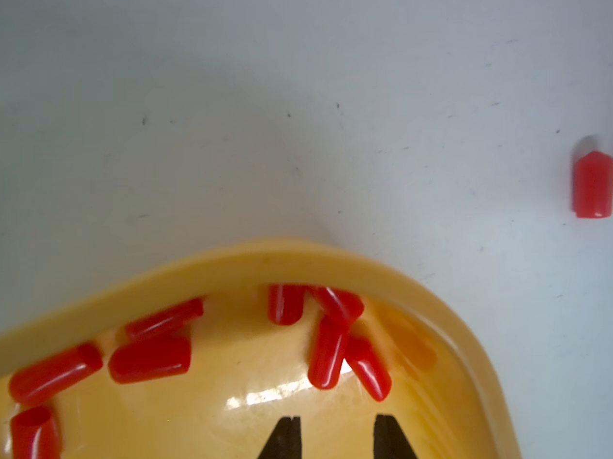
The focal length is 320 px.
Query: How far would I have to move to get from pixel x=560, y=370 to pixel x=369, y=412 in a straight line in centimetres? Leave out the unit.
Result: 9.1
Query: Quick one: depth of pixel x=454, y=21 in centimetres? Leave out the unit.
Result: 10.7
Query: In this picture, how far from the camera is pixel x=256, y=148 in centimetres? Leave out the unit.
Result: 11.1
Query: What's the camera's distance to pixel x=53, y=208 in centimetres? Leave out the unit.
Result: 11.1
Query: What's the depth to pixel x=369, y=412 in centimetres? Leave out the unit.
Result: 13.0
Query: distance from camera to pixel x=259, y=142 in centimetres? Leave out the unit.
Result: 11.0
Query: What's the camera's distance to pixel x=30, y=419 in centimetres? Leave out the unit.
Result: 11.8
